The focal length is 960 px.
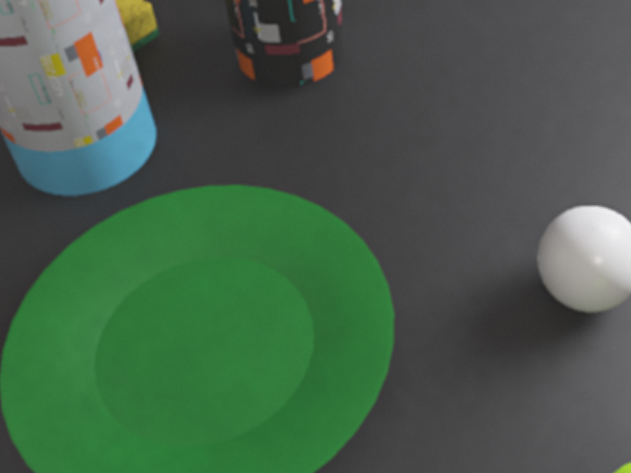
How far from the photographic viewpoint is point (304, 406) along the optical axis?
19.60 inches

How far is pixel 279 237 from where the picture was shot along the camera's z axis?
0.564 m

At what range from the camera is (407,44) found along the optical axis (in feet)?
2.209

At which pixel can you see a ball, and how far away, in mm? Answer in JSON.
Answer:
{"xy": [591, 259], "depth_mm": 483}

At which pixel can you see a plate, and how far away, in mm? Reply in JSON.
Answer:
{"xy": [197, 355], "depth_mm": 529}

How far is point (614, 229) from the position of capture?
48.7 centimetres

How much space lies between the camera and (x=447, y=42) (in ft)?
2.200

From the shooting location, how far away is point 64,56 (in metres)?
0.532

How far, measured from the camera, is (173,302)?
551 millimetres
